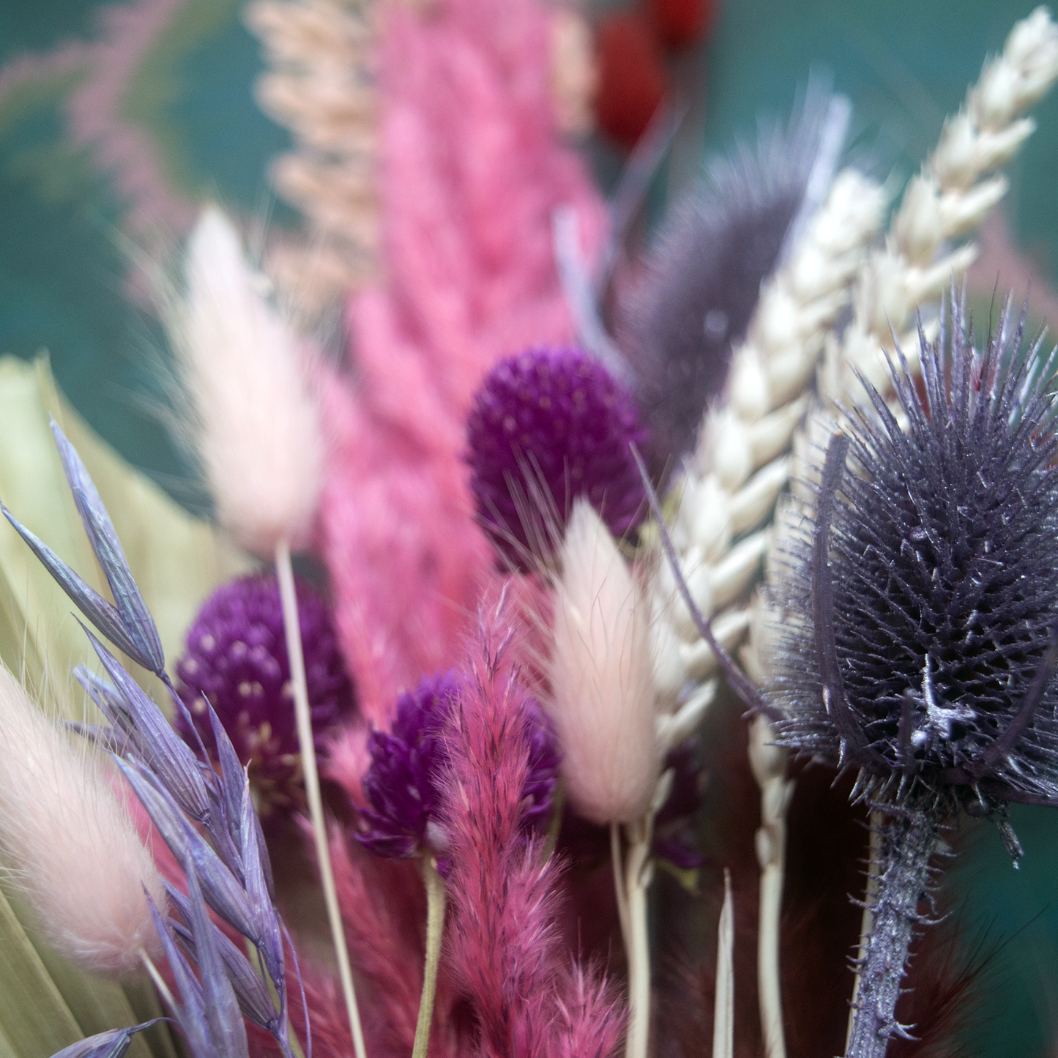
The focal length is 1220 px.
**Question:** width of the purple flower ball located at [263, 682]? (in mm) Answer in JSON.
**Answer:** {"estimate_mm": 16}

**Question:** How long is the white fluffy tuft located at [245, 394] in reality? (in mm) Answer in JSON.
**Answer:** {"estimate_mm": 35}

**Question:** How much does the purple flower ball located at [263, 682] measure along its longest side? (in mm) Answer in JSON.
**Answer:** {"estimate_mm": 23}

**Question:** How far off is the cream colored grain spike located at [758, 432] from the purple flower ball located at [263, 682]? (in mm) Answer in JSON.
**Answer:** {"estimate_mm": 53}

